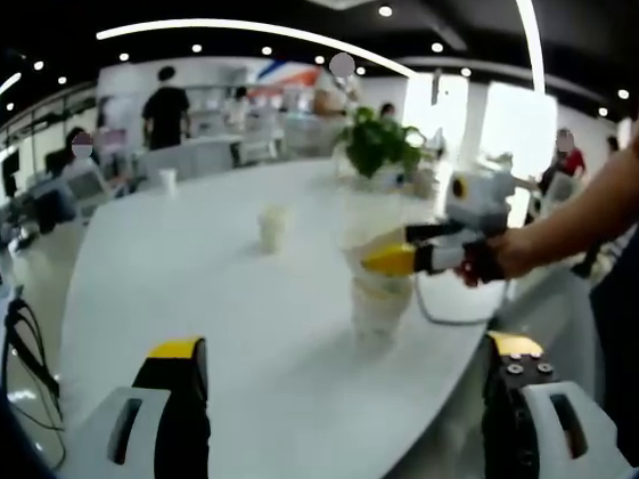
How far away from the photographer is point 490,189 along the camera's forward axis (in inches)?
8.89

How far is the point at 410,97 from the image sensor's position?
556.1cm

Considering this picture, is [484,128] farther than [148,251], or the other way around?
[484,128]

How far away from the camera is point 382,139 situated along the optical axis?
32.92 inches

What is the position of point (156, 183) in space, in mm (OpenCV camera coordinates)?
(-816, -274, 989)

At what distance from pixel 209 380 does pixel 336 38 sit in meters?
6.71

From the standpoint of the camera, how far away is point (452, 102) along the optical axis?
15.468 feet

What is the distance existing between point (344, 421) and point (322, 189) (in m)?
0.84

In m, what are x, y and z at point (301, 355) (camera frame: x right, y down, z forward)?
(-0.026, 0.155, 0.300)

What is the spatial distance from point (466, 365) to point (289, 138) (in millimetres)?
1460

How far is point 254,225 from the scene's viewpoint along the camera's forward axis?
25.50 inches

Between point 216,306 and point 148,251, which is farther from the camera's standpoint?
point 148,251

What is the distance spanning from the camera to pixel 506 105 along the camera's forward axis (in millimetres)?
3712

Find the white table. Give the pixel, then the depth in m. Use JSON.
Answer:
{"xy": [211, 332], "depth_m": 0.320}

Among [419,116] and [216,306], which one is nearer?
[216,306]

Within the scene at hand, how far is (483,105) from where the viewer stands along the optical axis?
4.16 meters

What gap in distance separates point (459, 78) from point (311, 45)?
4.21m

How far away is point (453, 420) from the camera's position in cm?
19.5
